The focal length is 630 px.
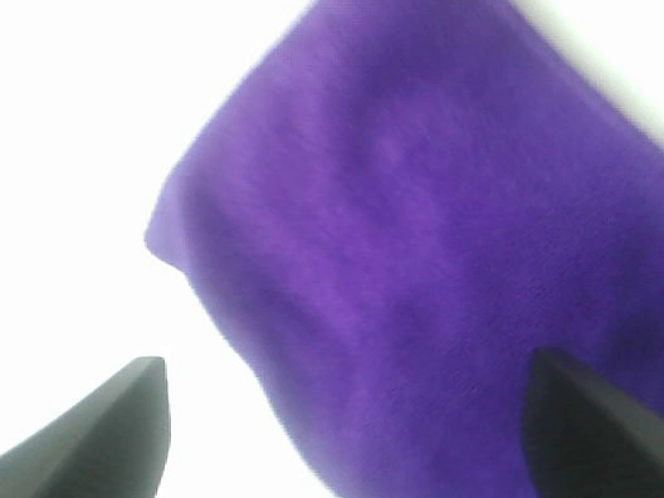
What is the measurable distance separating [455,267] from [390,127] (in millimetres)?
43

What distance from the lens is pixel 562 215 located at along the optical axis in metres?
0.162

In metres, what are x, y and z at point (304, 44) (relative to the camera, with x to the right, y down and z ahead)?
(-0.008, -0.058, 0.177)

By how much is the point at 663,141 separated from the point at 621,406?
0.332 ft

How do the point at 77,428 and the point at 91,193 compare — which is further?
the point at 91,193

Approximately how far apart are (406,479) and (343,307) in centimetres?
5.3

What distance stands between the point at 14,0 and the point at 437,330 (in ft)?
0.639

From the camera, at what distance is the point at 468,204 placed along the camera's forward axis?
17.1cm

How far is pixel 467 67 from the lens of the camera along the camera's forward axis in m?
0.165

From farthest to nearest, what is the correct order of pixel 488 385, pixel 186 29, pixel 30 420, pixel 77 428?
pixel 30 420, pixel 186 29, pixel 488 385, pixel 77 428

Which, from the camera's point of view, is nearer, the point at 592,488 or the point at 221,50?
the point at 592,488

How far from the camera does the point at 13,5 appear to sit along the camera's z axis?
0.235 meters

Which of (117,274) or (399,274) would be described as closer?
(399,274)

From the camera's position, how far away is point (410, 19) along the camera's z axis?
166 mm

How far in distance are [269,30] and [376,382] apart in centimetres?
11.4

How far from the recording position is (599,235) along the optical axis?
0.522 ft

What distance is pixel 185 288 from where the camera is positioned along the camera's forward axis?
0.746ft

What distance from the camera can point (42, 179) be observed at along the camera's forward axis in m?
0.243

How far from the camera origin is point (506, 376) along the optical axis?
0.170m

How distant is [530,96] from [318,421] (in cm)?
11.0

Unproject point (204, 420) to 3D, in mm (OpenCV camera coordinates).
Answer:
(-46, 62, 232)

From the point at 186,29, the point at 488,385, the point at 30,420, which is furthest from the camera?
the point at 30,420

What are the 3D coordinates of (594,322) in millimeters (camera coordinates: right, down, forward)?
(67, 19, 162)
